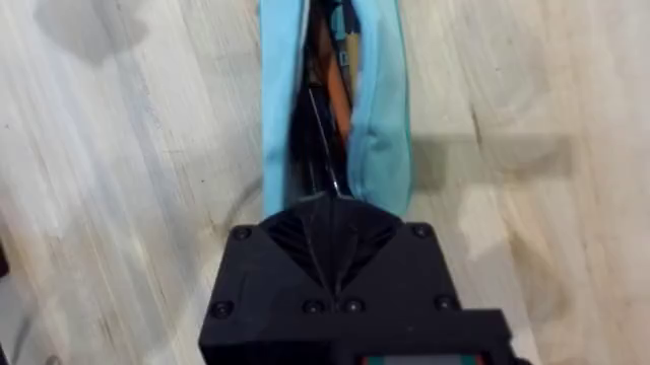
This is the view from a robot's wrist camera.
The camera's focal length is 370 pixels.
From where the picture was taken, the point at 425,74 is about 0.257 m away.
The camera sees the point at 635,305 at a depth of 0.255 m.
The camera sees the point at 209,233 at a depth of 0.295 m.
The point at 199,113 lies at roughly 0.284 m from the camera.
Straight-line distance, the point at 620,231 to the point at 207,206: 0.295 m.
